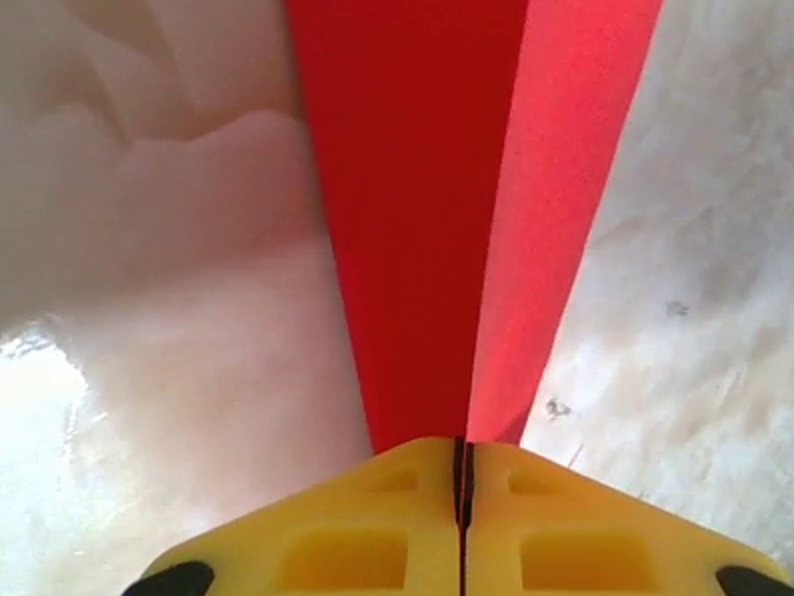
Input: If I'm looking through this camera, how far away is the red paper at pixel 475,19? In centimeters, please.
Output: 12.0cm
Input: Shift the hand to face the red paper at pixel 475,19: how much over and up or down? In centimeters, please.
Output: right: 0.1cm and up: 4.3cm
